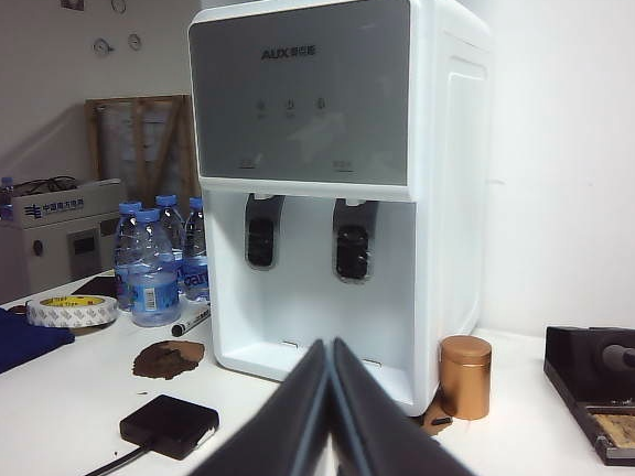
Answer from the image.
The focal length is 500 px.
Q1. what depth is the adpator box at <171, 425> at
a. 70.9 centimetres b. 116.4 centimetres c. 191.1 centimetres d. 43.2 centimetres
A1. d. 43.2 centimetres

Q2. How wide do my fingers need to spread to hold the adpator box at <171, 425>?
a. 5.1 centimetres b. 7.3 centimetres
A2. a. 5.1 centimetres

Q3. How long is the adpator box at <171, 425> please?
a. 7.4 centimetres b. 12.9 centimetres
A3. a. 7.4 centimetres

